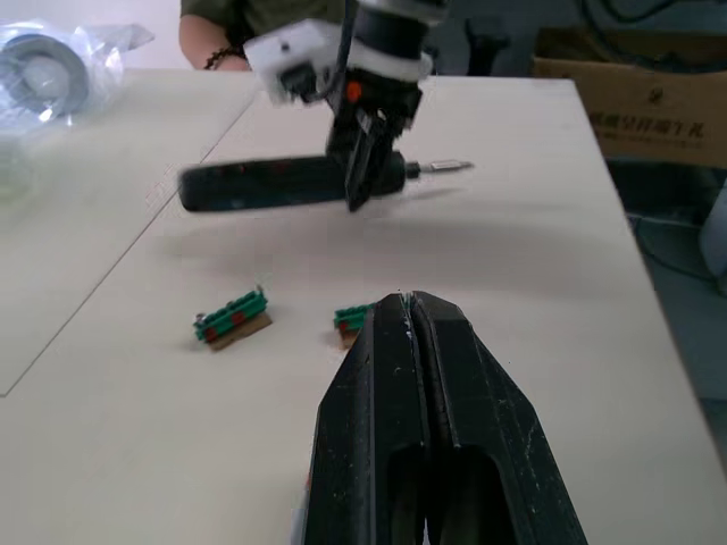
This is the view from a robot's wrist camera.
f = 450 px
Depth to the surface at [477, 367], please. A rough figure will do. Tell me briefly. Roughly 7 centimetres from the viewpoint.
Figure out whether the surface at [285, 91] or the surface at [333, 422] is nearer the camera. Tell me briefly. Closer: the surface at [333, 422]
distance the surface at [307, 99] and the surface at [74, 123]
A rough figure will do. Tell me briefly. Straight line: 40 centimetres.
closer one? the surface at [23, 174] / the surface at [307, 99]
Tell me briefly. The surface at [307, 99], it seems.
Depth of the surface at [415, 82] from the viewer? A rough figure will do. Tell me briefly. I'd say 28 centimetres.
Depth reading at the surface at [74, 123]? A rough figure will do. Tell me briefly. The surface at [74, 123] sits about 54 centimetres away.
